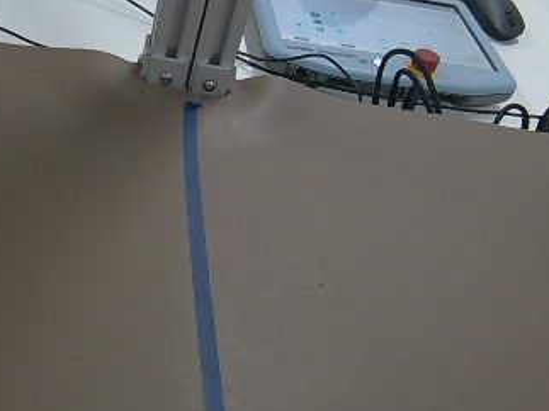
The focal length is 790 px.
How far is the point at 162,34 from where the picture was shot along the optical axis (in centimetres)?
55.8

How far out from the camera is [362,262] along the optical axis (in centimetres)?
50.0

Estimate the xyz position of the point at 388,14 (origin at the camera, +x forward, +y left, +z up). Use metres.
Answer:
(0.988, -0.138, 0.233)

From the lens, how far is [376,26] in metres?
0.954

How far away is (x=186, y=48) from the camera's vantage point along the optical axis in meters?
0.565

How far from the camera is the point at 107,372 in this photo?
38.2 cm

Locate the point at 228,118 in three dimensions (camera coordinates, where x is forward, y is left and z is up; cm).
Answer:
(58.0, 3.4, 6.4)

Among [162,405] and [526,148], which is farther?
[526,148]

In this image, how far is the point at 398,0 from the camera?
1.027m

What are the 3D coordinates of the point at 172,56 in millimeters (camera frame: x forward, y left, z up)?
(569, 74, 107)

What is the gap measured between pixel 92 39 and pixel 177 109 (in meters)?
0.299

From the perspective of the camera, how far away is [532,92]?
3.289 ft

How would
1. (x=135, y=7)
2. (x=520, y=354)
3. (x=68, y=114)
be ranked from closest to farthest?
(x=520, y=354), (x=68, y=114), (x=135, y=7)

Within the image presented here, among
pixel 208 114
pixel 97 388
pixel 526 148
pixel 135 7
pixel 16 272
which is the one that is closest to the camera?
pixel 97 388

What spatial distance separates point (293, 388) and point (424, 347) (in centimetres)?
9.3

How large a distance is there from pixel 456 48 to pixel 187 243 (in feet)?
1.964

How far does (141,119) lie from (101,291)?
16.8cm

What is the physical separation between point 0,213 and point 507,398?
1.002ft

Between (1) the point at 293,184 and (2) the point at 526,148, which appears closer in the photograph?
(1) the point at 293,184

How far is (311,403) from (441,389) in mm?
79

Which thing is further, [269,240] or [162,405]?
[269,240]

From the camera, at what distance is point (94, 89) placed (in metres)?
0.561

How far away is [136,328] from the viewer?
16.09 inches
